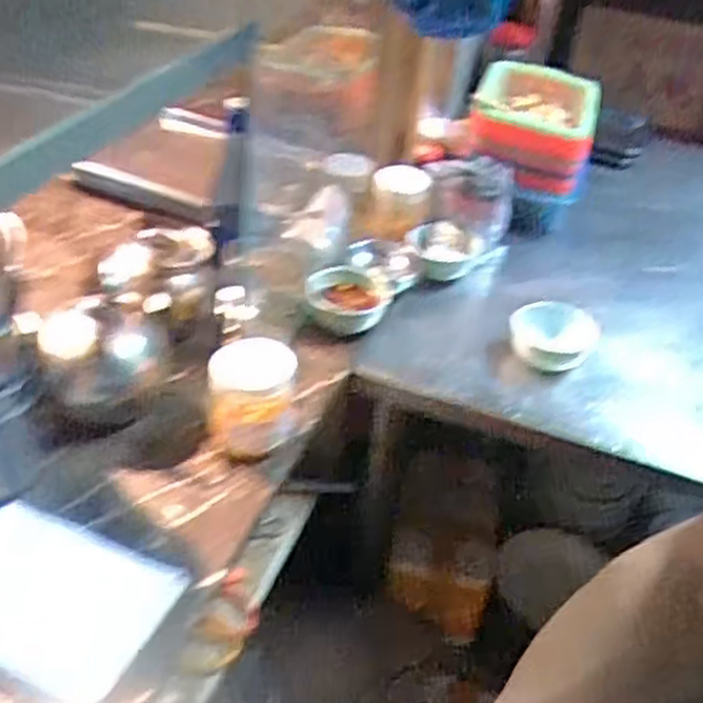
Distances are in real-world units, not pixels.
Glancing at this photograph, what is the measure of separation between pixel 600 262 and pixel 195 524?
846 millimetres

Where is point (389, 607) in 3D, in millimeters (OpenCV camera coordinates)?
(59, 395, 1271)

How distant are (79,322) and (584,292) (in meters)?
0.750

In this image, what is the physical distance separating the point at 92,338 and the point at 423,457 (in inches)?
20.72

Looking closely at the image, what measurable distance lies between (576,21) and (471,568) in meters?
1.174

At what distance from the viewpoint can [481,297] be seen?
1.212 meters

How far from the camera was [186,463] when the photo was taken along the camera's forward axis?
2.728 feet

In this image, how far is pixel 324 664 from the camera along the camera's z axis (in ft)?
4.010

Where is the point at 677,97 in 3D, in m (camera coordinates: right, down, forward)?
(0.701, -0.547, 1.781)

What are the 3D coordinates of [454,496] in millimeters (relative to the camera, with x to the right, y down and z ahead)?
(156, 219, 1252)

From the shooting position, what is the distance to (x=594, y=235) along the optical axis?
136.2 centimetres

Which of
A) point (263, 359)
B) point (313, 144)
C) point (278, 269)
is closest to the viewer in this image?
point (263, 359)

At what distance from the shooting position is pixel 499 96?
4.447 feet

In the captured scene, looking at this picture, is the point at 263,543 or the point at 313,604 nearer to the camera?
the point at 263,543

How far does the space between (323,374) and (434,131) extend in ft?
1.722

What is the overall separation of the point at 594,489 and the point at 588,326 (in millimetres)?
418

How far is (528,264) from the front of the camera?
4.167 feet

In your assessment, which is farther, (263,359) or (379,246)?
(379,246)

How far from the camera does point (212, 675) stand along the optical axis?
887mm

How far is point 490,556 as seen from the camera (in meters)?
1.329

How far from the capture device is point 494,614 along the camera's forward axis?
4.547 ft

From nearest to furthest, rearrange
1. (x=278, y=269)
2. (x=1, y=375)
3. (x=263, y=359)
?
1. (x=1, y=375)
2. (x=263, y=359)
3. (x=278, y=269)

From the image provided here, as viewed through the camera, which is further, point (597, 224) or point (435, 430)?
point (597, 224)
